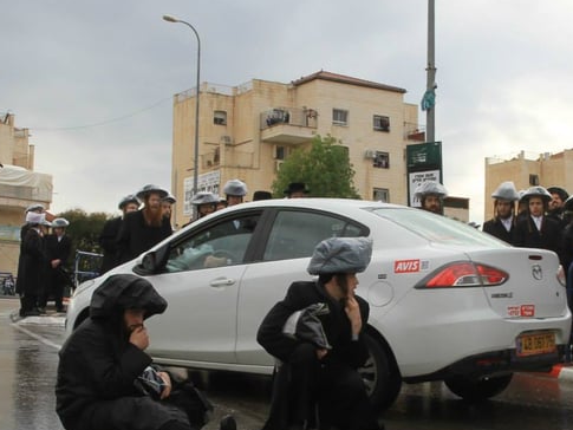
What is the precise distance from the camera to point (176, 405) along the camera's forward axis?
19.2 ft

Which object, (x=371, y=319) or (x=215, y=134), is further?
(x=215, y=134)

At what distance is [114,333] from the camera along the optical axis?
19.0 feet

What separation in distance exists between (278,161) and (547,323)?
6356 cm

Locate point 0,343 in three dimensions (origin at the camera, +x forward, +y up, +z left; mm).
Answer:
(12545, -1569, 3479)

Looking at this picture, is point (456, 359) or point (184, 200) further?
point (184, 200)

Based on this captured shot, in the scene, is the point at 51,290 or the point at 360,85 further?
the point at 360,85

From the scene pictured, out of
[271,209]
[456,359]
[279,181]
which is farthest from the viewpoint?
[279,181]

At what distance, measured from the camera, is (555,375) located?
9913 millimetres

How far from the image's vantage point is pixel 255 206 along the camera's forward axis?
310 inches

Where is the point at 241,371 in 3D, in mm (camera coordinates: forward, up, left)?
(7705, -1187, 338)

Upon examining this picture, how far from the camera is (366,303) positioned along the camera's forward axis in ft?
21.8

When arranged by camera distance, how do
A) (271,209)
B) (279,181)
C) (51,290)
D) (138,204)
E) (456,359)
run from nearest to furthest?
(456,359)
(271,209)
(138,204)
(51,290)
(279,181)

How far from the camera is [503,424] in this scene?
687 cm

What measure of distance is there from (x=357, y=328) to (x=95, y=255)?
681 inches

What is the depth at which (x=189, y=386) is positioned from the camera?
599 cm

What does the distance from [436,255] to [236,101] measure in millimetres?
65853

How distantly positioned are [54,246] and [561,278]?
38.9 feet

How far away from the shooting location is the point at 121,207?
45.9ft

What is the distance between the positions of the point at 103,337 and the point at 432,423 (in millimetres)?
2431

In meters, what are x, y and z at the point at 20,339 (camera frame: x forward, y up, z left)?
(13.18, -1.60, 3.40)

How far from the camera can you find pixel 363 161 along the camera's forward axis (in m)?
70.7

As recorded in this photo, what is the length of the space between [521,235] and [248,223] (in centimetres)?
435
